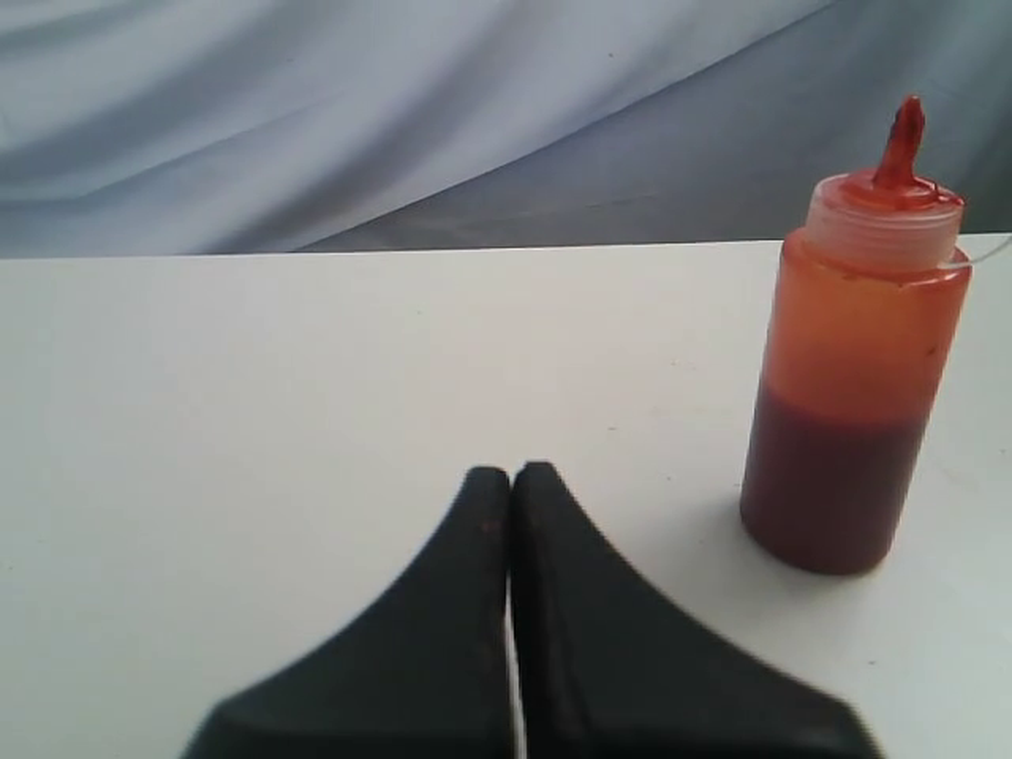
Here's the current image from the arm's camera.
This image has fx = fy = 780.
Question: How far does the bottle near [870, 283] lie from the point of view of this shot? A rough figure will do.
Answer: About 0.29 m from the camera.

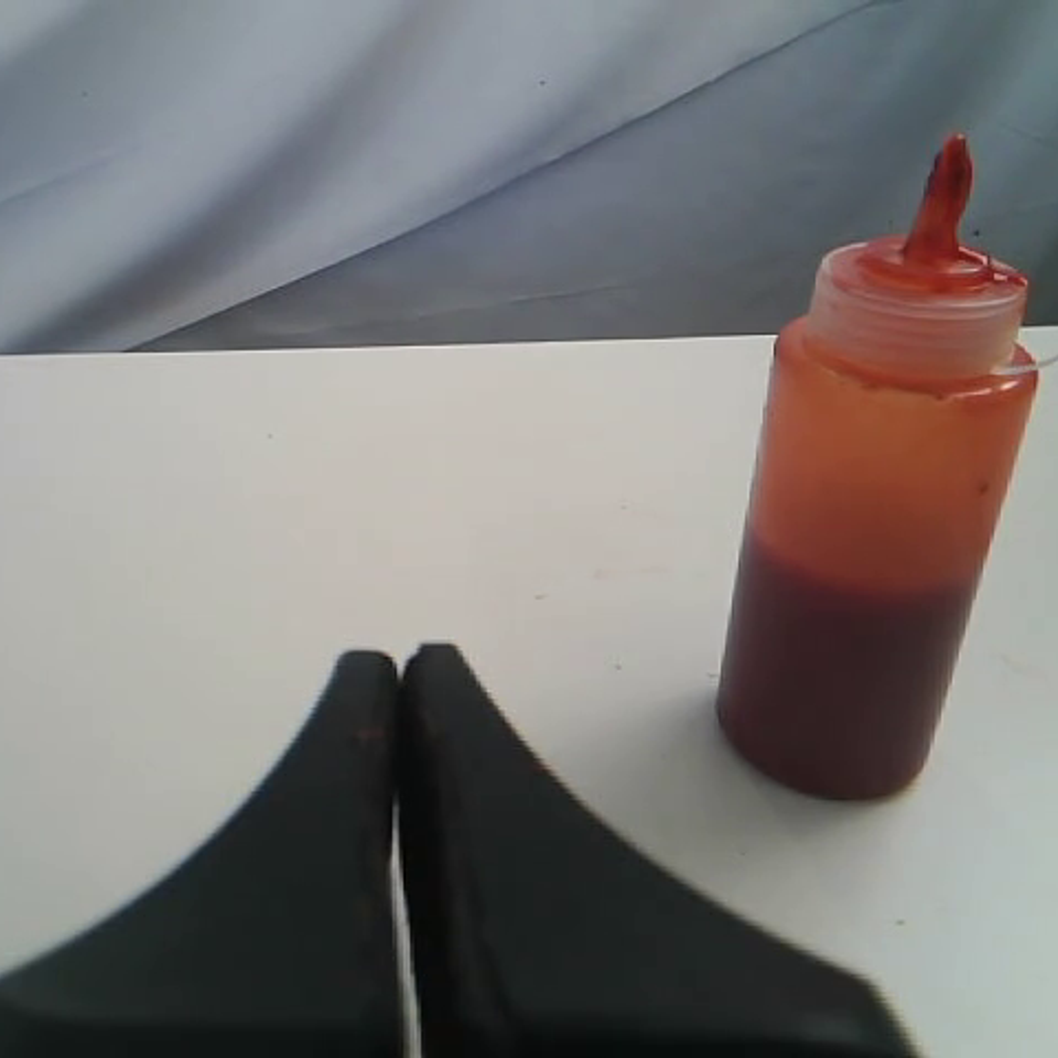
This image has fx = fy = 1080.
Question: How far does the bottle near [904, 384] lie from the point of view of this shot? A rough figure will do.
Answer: About 0.29 m from the camera.

